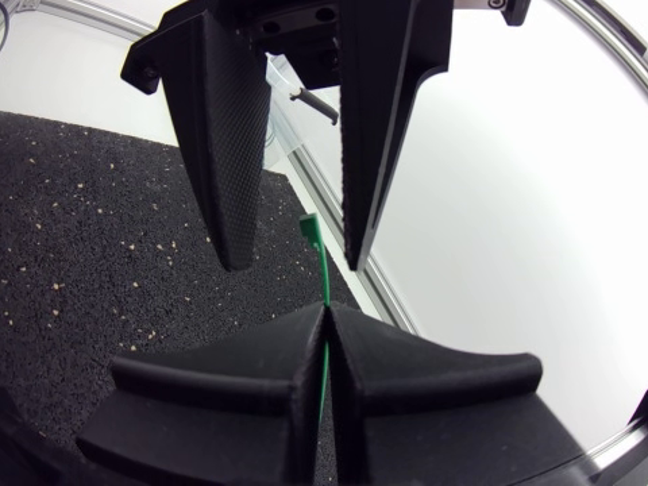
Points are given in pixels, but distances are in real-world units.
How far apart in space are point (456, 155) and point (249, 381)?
605 mm

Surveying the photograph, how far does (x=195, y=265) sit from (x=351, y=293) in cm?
28.8

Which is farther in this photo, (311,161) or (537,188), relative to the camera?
(311,161)

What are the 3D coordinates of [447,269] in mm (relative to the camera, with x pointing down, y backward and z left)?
(53, -562, -239)

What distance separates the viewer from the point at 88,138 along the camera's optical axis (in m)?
0.258

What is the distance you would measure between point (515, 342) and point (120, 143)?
2.336ft

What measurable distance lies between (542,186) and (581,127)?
15.6 centimetres

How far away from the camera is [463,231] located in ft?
1.785

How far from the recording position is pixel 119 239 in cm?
24.3

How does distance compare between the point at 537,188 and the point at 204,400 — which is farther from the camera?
the point at 537,188

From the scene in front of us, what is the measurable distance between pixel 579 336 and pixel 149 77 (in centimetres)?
69.1

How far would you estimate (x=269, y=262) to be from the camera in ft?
1.323

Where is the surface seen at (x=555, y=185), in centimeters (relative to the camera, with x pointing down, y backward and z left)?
(-10.1, -44.4, -42.9)

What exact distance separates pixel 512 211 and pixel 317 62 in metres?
0.501

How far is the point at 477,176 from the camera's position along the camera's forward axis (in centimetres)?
52.7

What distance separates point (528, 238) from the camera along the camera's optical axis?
47.7 centimetres

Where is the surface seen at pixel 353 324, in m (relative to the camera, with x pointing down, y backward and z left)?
(0.021, -0.077, -0.007)

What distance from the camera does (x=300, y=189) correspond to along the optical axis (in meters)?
0.644

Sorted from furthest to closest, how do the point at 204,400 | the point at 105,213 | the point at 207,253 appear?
the point at 207,253 > the point at 105,213 > the point at 204,400

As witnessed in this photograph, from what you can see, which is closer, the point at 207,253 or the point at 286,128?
the point at 207,253

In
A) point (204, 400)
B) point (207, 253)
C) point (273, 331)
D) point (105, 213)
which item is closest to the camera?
point (204, 400)

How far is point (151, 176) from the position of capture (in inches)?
12.53

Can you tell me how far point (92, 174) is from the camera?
0.247 metres
